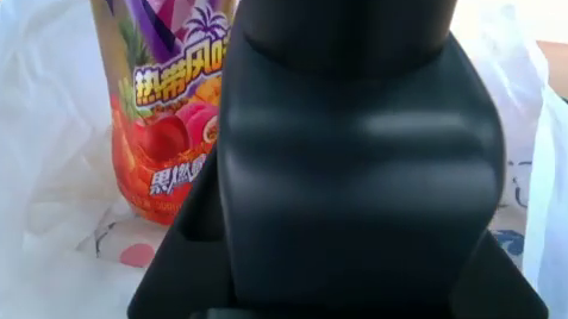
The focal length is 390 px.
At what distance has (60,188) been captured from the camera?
6.82 inches

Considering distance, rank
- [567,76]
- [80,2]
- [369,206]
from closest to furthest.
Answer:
[369,206] < [80,2] < [567,76]

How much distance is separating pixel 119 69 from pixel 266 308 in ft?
0.381

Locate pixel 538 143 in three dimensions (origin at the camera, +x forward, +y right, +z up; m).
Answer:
(0.172, 0.112, 0.007)

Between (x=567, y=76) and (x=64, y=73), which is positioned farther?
(x=567, y=76)

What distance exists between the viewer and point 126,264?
17.2 cm

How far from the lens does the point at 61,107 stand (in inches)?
6.56

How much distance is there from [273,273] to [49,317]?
12.1 centimetres

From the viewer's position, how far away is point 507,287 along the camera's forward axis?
0.072 meters

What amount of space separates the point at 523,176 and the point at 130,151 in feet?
0.615

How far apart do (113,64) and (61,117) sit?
0.129ft

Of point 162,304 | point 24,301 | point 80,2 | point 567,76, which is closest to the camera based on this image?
point 162,304

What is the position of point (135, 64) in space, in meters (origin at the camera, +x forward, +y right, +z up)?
(0.141, -0.054, 0.034)

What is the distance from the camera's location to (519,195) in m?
0.199

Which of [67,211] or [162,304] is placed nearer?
[162,304]

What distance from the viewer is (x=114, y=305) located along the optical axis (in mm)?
155

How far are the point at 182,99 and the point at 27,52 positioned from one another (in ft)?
0.203

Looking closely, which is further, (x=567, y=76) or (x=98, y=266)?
(x=567, y=76)

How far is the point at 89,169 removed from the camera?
0.192 metres

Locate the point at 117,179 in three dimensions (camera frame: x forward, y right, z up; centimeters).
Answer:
(18.5, -7.7, -0.9)

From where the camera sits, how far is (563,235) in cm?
13.5

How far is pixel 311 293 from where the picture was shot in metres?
0.065
